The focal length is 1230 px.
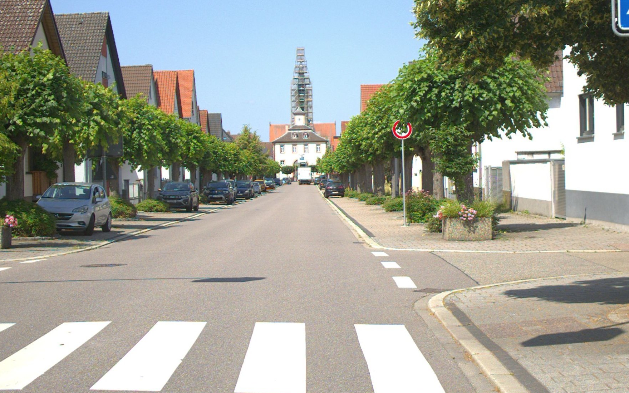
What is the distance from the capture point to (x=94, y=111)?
31774 mm

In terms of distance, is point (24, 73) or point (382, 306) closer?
point (382, 306)

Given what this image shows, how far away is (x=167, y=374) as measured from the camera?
9.54m

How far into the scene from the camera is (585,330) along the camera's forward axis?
38.2 feet

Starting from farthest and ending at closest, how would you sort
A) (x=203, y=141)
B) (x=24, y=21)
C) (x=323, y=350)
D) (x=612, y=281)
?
1. (x=203, y=141)
2. (x=24, y=21)
3. (x=612, y=281)
4. (x=323, y=350)

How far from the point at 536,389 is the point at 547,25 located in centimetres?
434

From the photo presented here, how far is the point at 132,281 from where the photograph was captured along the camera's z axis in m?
17.9

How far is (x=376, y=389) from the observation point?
900 cm

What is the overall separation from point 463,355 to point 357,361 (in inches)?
39.4

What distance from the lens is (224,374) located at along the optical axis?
376 inches

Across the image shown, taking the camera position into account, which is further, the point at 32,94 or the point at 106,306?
the point at 32,94

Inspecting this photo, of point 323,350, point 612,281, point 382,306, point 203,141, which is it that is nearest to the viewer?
point 323,350

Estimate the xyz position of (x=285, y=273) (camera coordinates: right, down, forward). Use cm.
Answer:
(-45, 119, 1893)

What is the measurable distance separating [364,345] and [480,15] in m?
3.67

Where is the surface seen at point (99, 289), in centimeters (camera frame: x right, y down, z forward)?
(-295, 126, 1679)

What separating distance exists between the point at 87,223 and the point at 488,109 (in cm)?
1217

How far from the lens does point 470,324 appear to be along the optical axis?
1273 centimetres

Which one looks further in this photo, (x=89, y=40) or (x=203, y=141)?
(x=203, y=141)

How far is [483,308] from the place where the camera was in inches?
552

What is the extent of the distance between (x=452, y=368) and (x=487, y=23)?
4040 millimetres

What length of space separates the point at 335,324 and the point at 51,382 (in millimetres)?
4172

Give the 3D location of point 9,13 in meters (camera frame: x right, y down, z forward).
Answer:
(-12.05, -7.18, 48.36)

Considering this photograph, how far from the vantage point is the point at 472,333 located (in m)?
12.2
